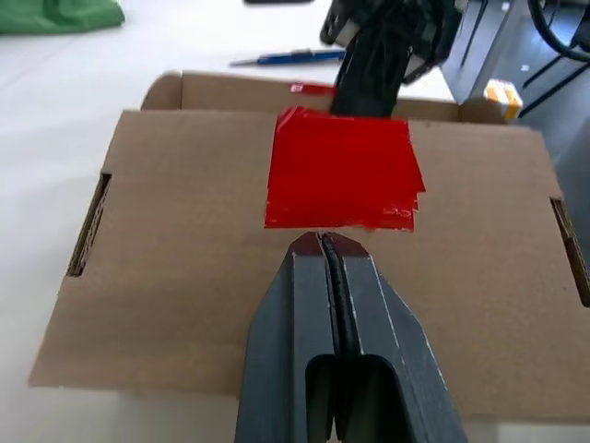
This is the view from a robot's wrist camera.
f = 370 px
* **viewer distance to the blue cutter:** 36.9 cm
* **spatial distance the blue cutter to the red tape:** 28.9 cm
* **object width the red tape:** 5.2 cm
